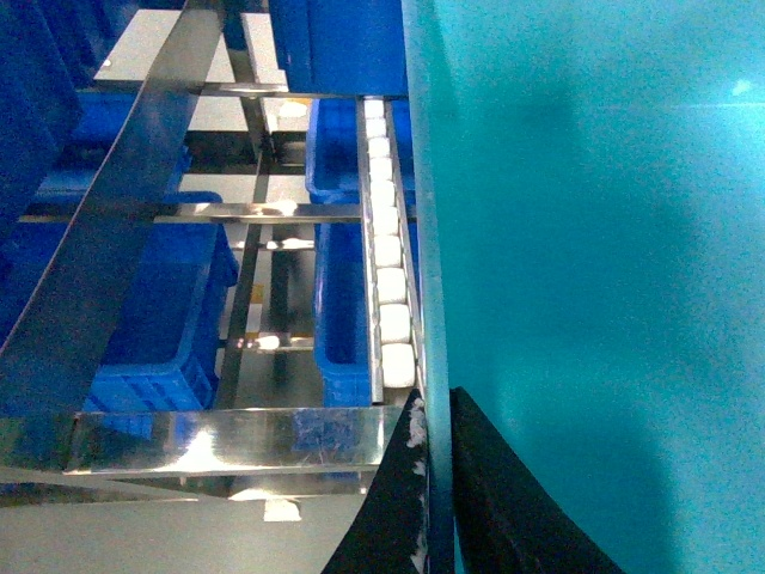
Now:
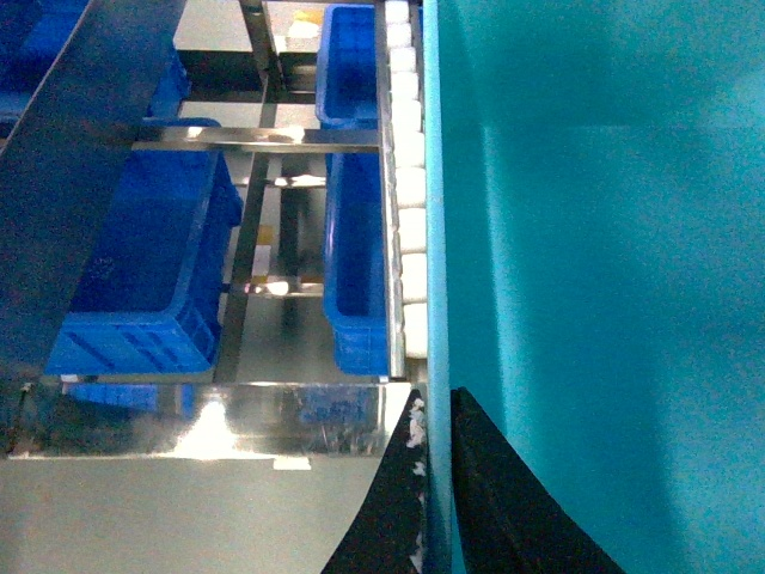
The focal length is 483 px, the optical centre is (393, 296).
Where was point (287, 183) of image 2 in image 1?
[278, 246]
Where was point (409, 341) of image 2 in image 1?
[386, 374]
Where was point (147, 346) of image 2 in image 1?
[150, 396]
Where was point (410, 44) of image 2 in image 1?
[385, 135]
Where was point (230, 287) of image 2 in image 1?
[226, 343]
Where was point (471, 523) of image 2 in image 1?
on the gripper
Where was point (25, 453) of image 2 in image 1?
[75, 470]
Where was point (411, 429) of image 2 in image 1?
on the gripper
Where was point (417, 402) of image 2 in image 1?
on the gripper
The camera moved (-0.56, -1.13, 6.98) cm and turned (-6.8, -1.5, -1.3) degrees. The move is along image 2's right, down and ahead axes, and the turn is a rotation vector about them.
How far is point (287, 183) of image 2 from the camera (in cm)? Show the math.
Same point in image 1: (278, 246)
Lens distortion: small
Corrected for the turn = (278, 246) rotated by (6.8, 1.5, 1.3) degrees = (291, 185)
Parallax in x = 291 - 287 = 4 px, too small to triangulate
Depth ≈ 93.0 cm
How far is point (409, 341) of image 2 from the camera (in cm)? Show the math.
Same point in image 1: (386, 374)
Lens distortion: small
Corrected for the turn = (386, 374) rotated by (6.8, 1.5, 1.3) degrees = (398, 316)
Parallax in y = 316 - 341 = -25 px
Pixels from centre = 316 - 296 = 20 px
Depth = (focal length * move down - pixels from centre * move ahead) / parallax = (483 * (-1.13) - 20 * 6.98) / (-25) = (-545.79 - 139.6) / (-25) = -685.39 / (-25) = 27.4 cm
